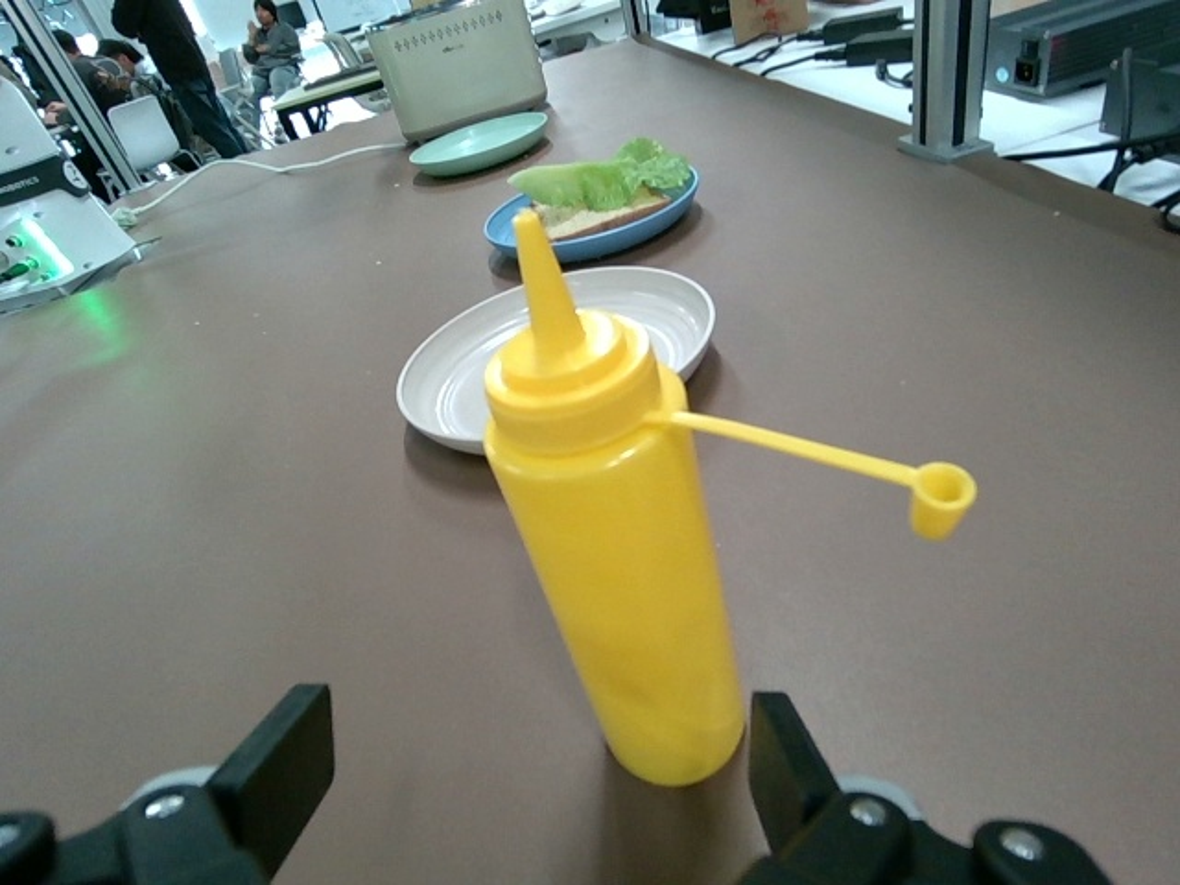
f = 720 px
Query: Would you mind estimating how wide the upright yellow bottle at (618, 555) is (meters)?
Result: 0.044 meters wide.
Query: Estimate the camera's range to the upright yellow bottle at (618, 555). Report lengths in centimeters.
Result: About 16.1 centimeters from the camera.
